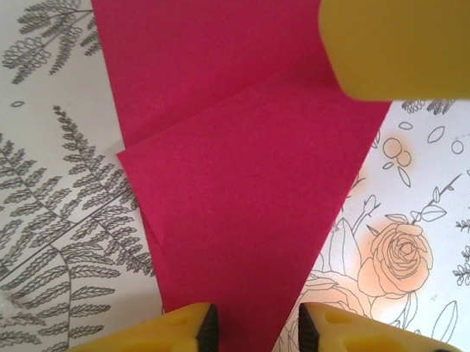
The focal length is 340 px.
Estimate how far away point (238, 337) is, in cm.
10.2
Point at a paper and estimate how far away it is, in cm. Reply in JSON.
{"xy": [242, 185], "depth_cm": 10.8}
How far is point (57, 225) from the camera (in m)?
0.10
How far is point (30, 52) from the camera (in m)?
0.10
